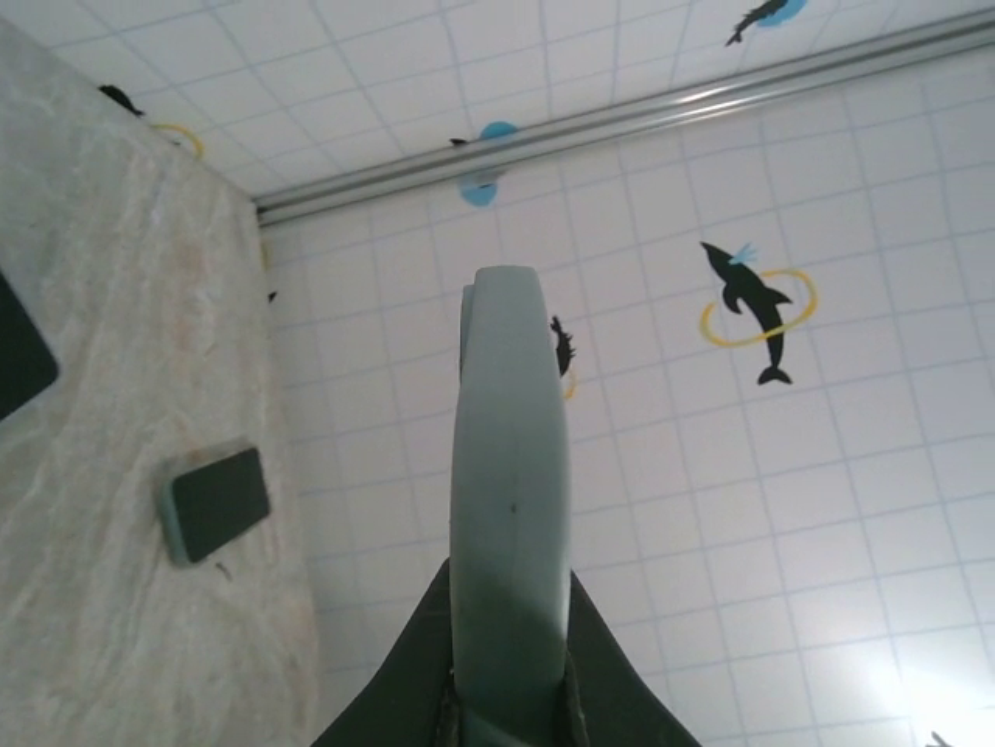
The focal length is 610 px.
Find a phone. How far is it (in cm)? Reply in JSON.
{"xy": [215, 501], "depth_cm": 51.4}
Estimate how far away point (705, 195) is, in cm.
72.8
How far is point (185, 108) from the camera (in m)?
0.573
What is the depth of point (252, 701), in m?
0.526
